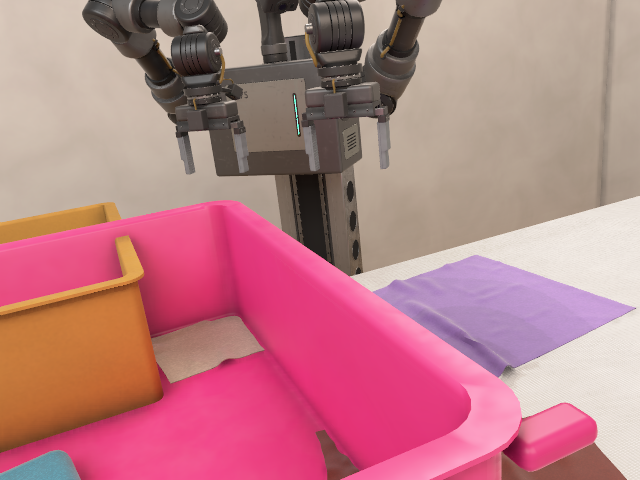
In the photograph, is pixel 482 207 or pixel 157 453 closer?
pixel 157 453

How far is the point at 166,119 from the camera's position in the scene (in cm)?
237.1

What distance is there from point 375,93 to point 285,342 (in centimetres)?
39.7

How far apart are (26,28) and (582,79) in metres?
2.887

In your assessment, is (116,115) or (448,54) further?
(448,54)

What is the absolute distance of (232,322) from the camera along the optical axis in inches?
37.68

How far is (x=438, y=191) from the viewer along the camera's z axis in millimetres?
3043

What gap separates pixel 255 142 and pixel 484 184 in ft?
6.816

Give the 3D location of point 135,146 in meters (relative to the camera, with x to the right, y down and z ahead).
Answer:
(-0.777, -0.394, 2.348)

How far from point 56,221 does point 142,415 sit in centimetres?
52.1

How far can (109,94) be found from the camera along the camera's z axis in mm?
2257

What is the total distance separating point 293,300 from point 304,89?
0.764m

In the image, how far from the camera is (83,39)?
7.122ft

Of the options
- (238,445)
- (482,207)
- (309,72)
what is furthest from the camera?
(482,207)

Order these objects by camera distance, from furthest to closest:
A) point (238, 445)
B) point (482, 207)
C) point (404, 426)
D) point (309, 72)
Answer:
point (482, 207) > point (309, 72) > point (238, 445) > point (404, 426)

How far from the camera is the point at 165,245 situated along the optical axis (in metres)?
0.909

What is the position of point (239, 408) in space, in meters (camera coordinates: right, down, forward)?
(-0.104, 0.217, 0.720)

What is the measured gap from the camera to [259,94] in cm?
134.8

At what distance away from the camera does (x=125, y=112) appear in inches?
90.49

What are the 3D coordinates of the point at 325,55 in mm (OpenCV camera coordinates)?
(8, -278, 841)

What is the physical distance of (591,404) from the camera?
0.679m

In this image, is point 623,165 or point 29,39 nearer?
point 29,39

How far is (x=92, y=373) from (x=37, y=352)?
0.071 metres
